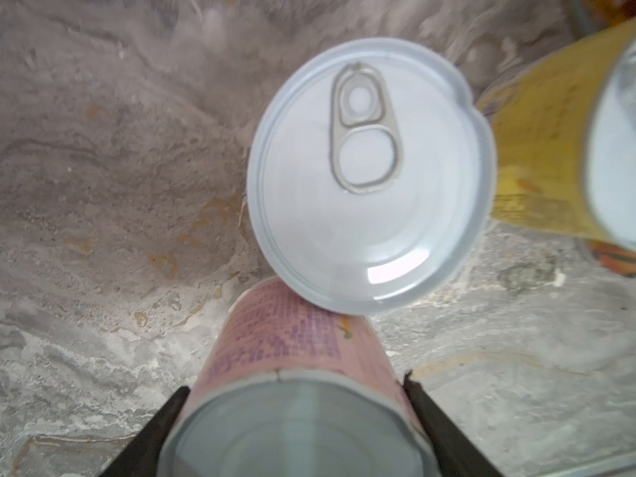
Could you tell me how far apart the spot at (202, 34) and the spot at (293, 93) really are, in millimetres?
Approx. 81 millimetres.

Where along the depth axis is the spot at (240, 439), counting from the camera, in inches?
Approx. 2.4 inches.

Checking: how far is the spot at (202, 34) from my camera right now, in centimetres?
Approx. 12.0 centimetres.

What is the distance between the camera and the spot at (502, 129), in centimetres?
Approx. 12.0 centimetres.

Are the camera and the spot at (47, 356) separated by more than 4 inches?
Yes.

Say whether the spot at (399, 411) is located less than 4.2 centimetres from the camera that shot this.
No.

